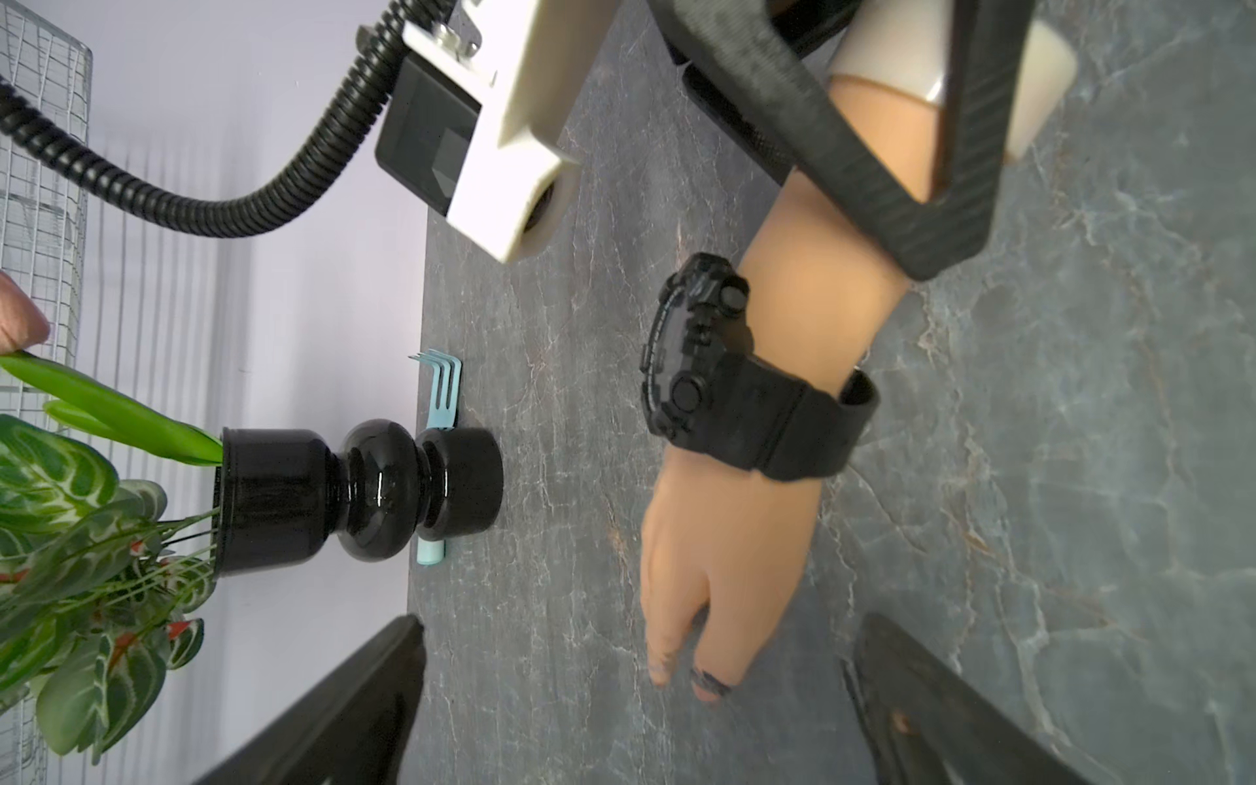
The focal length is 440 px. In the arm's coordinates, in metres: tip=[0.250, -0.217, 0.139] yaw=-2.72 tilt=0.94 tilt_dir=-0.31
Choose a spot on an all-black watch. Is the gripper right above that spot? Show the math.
All-black watch: at (706, 366)
Spot straight below the gripper: (752, 583)
Gap right in the picture ≈ 0.010 m (as if seen from straight overhead; perspective puts the point's pixel left of the landing spot)
Gap up in the picture ≈ 0.056 m
Picture right, in the arm's axes = (cos(yaw), sin(yaw)) = (cos(-2.72), sin(-2.72)) = (-0.912, -0.409)
Picture up, in the arm's axes = (-sin(yaw), cos(yaw)) = (0.409, -0.912)
Move = gap right × picture right + gap up × picture up = 0.010 × (-0.912, -0.409) + 0.056 × (0.409, -0.912) = (0.014, -0.055) m
New position = tip + move = (0.250, -0.217) + (0.014, -0.055) = (0.264, -0.272) m
Length of the move = √(0.014² + (-0.055)²) = 0.057 m
Lined up (within 0.02 m)? 0.057 ≥ 0.02, so no
